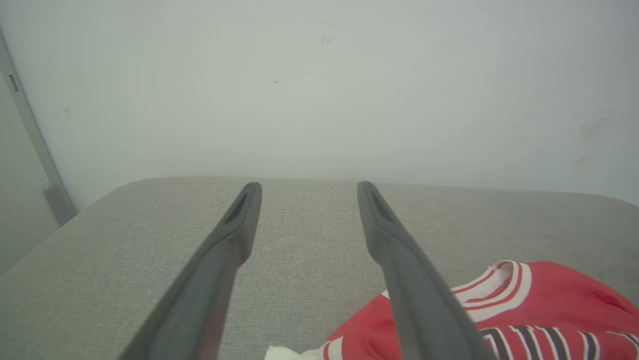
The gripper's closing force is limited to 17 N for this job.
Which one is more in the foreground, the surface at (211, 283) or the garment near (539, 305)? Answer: It's the surface at (211, 283).
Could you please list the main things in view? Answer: Gripper fingers, a garment, a grey surface and a wall
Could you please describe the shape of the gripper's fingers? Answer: Long and tapered, narrowing towards the tips
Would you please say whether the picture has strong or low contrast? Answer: Low contrast, with a hazy look
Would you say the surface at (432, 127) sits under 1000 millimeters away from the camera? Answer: Yes
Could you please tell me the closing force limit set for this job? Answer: 17 N
